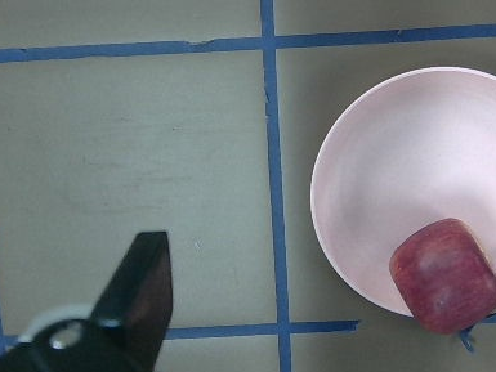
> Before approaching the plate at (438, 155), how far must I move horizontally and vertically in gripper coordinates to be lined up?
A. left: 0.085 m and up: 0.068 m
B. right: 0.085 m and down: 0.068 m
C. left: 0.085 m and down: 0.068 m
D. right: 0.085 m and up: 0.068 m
B. right: 0.085 m and down: 0.068 m
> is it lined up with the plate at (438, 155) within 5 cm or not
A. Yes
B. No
B. No
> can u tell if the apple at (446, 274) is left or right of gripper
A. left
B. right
B. right
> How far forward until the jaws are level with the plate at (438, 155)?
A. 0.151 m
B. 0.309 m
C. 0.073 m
B. 0.309 m
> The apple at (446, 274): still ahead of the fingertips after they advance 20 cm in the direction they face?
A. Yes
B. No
A. Yes
